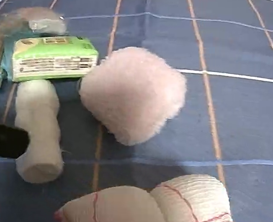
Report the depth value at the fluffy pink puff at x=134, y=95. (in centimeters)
Somewhere near 17.7 centimeters.
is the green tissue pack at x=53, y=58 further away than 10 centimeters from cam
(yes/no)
Yes
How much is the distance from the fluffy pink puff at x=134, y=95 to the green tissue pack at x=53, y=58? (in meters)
Approximately 0.073 meters.
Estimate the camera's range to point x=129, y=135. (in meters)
Approximately 0.169 meters.
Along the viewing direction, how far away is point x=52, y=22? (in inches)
9.6 inches.
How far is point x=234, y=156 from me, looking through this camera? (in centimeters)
It's about 18.4 centimeters away.
